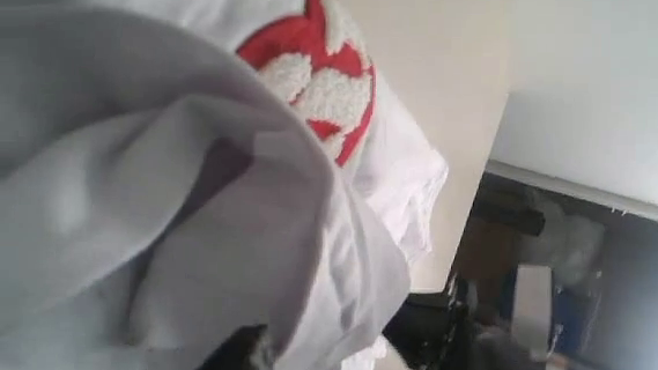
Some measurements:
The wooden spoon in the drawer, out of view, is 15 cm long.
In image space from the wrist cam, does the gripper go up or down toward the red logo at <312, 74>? up
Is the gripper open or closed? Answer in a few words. Can't tell from this view.
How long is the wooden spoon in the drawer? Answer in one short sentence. The wooden spoon is 15 cm long.
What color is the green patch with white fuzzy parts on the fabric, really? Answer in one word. Red
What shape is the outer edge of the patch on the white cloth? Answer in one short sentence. Its outer edge is rounded.
